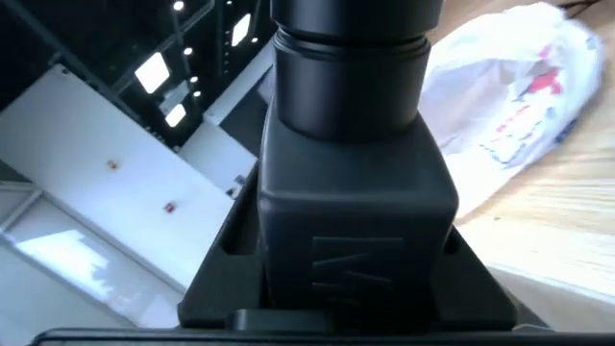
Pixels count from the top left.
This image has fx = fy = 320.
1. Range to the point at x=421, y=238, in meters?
Roughly 0.061 m from the viewpoint.
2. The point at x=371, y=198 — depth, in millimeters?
Estimated at 56 mm.
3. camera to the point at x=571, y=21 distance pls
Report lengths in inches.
15.1 in from the camera.
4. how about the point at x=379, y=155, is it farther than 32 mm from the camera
Yes.
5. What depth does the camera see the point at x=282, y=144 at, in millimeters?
It's about 66 mm away.
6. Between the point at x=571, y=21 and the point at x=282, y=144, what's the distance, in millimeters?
It comes to 490 mm.
